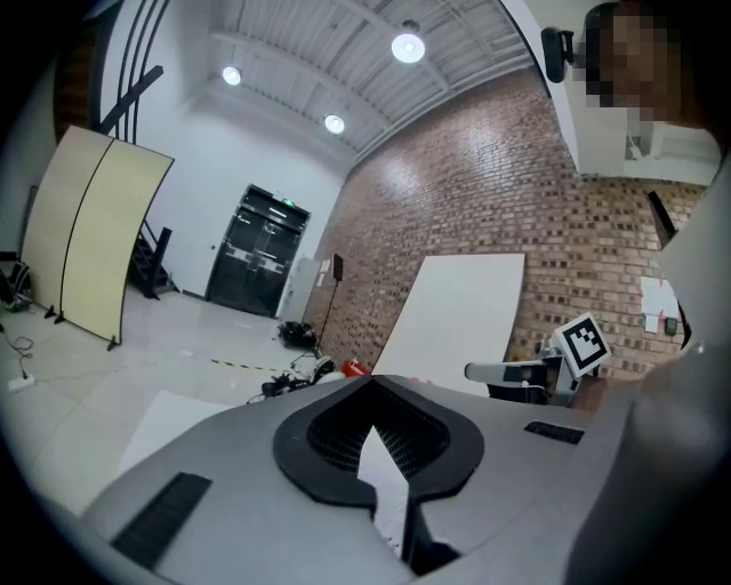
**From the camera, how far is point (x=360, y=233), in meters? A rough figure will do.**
The estimated depth of point (x=360, y=233) from the camera is 3.03 meters.

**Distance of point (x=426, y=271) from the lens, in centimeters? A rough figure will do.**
Looking through the camera, point (x=426, y=271) is about 154 centimeters away.

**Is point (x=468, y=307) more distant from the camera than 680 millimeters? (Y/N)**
Y.

